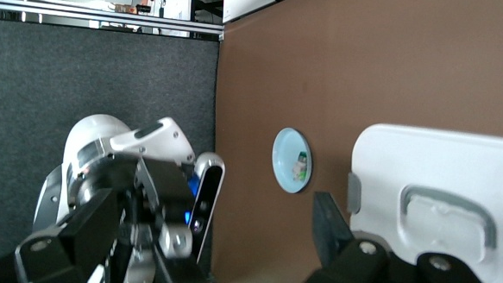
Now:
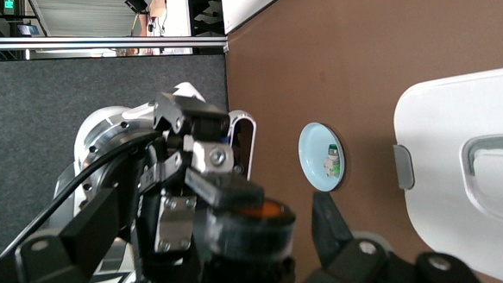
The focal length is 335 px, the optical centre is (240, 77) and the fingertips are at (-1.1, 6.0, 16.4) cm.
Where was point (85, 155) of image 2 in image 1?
[76, 174]
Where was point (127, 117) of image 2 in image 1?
[114, 148]
